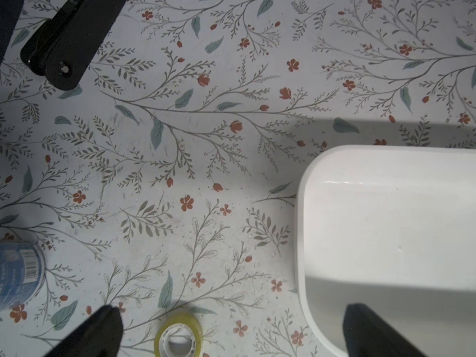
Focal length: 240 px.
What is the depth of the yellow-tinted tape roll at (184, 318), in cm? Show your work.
True size ≈ 4.6 cm
Edges: (154, 343), (201, 343)
Size in the image = 201 - 154 = 47 px
Distance from the camera = focal length × true size / size in the image = 240 × 4.6 / 47 = 23.5 cm
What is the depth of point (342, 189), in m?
0.269
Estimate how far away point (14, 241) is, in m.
0.253
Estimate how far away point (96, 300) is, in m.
0.256
